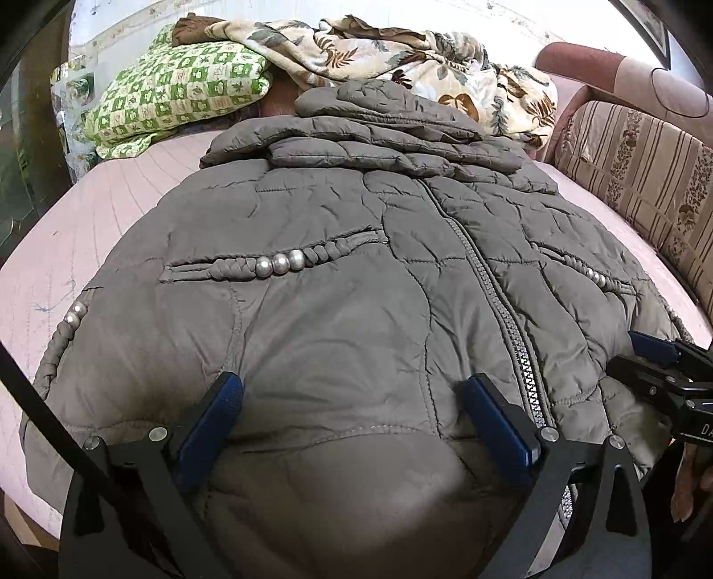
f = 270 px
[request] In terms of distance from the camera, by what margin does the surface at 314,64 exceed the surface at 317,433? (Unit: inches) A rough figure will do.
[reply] 13 inches
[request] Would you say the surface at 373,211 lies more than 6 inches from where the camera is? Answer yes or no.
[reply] yes
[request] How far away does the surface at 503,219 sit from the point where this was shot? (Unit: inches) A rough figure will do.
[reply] 8 inches
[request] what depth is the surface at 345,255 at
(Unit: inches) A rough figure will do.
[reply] 6 inches
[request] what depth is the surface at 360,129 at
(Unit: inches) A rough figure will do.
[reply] 10 inches
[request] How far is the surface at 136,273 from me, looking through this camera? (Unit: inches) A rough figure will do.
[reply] 5 inches
